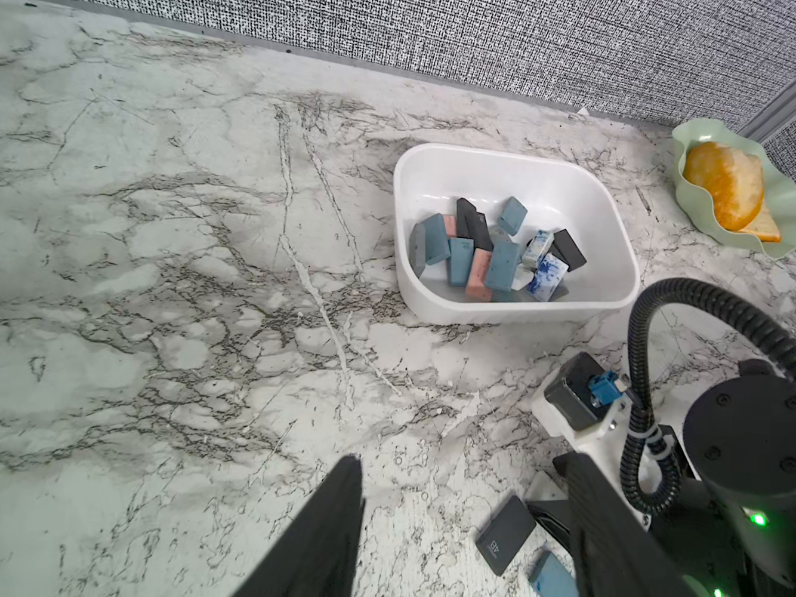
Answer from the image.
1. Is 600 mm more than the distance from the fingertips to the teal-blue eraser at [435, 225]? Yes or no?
yes
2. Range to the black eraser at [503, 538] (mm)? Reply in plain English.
About 296 mm from the camera.
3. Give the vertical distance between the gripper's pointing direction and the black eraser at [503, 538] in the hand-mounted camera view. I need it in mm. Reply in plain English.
Jog 227 mm down.
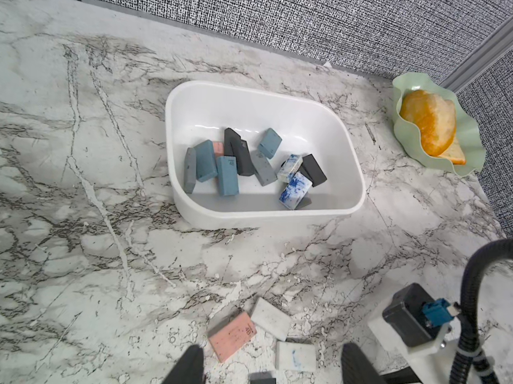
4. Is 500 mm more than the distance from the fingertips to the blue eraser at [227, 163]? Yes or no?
yes
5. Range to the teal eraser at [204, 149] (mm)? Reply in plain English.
About 336 mm from the camera.
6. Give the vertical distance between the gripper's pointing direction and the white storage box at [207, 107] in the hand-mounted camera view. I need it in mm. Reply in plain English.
Jog 23 mm up.
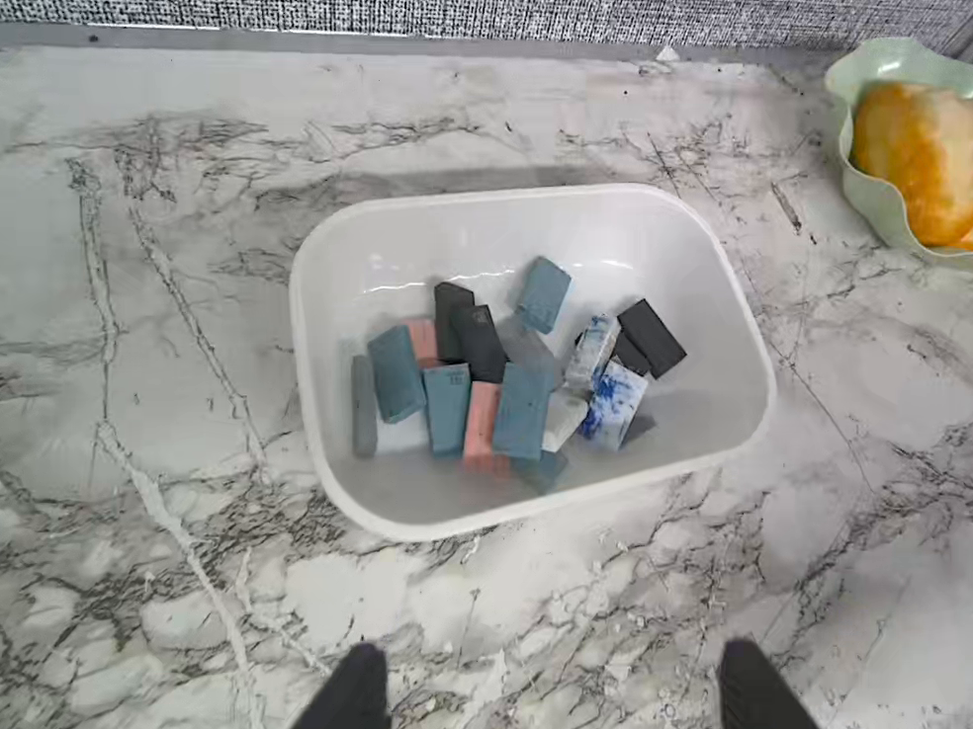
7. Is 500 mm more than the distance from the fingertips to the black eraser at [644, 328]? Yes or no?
yes
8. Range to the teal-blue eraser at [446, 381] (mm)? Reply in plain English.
About 349 mm from the camera.
